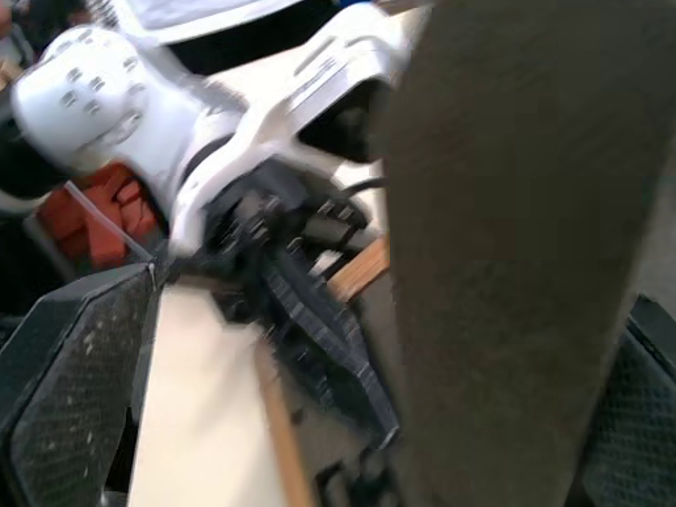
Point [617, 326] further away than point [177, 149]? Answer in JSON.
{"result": false}
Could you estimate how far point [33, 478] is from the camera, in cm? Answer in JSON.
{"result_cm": 5.7}
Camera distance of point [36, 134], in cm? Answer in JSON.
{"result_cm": 23.8}
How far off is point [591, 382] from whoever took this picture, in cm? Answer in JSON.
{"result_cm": 7.4}
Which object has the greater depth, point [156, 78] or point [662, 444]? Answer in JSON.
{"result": "point [156, 78]"}
